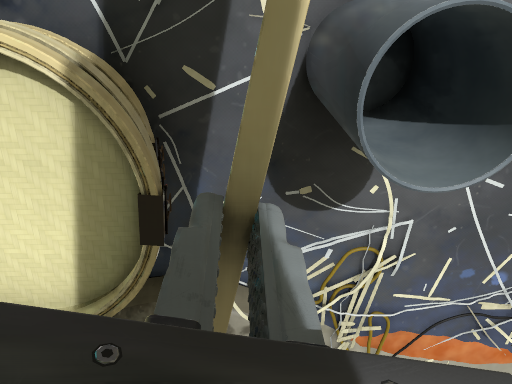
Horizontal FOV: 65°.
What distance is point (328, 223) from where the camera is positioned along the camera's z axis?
18.66 inches

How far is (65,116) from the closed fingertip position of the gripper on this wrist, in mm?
125

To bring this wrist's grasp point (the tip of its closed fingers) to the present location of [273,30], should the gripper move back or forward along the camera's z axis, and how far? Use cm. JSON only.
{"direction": "back", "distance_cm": 3.8}

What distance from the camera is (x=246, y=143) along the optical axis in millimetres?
142

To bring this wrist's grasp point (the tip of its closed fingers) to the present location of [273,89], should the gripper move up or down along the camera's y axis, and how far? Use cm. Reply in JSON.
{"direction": "up", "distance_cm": 4.5}

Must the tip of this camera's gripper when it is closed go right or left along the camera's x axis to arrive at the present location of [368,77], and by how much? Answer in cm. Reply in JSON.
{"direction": "right", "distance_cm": 6.8}

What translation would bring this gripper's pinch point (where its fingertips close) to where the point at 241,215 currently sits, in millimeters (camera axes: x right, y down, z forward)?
(3, -2, -10)

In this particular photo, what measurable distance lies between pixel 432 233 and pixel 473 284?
0.345 ft

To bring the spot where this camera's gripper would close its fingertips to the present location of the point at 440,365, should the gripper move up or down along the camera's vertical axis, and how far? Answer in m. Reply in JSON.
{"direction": "down", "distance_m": 0.024}

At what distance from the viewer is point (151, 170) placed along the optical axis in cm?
21.3

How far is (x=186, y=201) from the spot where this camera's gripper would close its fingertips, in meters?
0.300

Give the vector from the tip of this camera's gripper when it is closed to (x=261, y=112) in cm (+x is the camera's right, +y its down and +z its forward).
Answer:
(1.0, -3.8, -2.7)

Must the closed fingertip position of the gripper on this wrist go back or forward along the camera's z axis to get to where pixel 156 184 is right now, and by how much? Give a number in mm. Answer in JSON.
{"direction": "forward", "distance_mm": 53}

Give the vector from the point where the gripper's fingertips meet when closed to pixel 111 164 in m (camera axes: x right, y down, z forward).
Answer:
(-0.076, -0.027, 0.071)

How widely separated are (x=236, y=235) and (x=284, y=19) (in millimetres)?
80

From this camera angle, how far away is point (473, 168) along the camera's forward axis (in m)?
0.255

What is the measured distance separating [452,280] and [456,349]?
0.123m

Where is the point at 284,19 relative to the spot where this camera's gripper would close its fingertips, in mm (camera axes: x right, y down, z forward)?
(17, -65, -39)

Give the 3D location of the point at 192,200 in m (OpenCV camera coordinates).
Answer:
(-0.072, 0.010, 0.455)

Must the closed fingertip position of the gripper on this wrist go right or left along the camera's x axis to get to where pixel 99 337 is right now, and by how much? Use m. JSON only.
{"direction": "left", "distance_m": 0.019}
